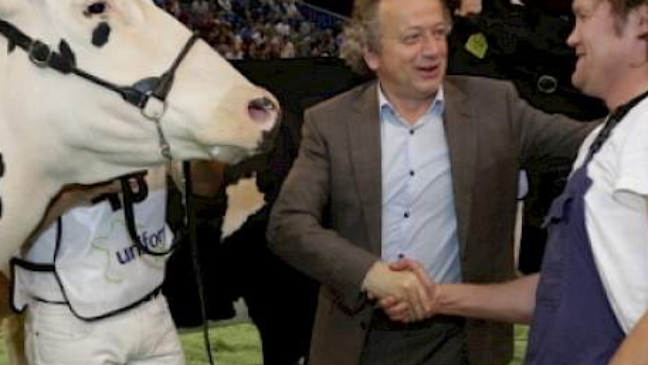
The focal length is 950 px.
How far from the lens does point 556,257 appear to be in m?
1.57

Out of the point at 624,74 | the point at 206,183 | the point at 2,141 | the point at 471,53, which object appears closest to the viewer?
the point at 624,74

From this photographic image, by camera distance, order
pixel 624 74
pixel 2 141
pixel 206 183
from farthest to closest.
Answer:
pixel 206 183
pixel 2 141
pixel 624 74

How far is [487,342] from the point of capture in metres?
2.37

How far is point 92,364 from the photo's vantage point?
2.16 m

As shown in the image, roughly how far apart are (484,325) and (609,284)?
94cm

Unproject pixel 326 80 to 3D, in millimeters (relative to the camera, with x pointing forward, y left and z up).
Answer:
(3774, -6, 397)

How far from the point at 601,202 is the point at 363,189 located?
2.95ft

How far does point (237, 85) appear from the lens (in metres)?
1.81

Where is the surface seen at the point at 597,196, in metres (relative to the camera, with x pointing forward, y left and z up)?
(1.47, -0.40, -0.02)

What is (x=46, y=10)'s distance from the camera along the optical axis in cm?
181

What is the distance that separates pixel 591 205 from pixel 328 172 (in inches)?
37.8

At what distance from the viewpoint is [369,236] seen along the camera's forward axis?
7.63 ft

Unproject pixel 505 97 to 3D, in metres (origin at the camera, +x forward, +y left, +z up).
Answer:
(2.46, -0.45, 0.21)

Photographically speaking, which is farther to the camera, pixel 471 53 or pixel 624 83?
pixel 471 53

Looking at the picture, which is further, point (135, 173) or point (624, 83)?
point (135, 173)

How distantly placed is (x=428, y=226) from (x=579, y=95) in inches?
97.9

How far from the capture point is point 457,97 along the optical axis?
239 centimetres

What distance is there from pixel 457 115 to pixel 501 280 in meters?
0.43

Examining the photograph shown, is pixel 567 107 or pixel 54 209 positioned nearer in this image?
pixel 54 209

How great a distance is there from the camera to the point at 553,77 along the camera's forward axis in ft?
15.1

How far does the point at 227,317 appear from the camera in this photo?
11.1 feet

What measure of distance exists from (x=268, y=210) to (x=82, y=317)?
127 centimetres
